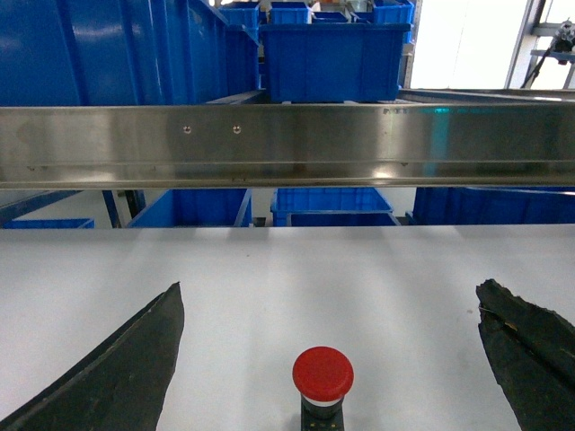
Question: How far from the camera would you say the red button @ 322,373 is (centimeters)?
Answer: 22.9 cm, roughly.

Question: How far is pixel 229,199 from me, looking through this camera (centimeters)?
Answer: Depth: 152.2 cm.

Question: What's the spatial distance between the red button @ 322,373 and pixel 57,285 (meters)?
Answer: I'd say 0.351 m.

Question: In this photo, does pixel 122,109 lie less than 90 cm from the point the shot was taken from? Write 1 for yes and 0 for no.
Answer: 1

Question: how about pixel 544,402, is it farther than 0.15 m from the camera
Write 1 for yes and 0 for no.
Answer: 0

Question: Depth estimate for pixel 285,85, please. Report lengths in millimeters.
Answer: Looks like 890 mm.

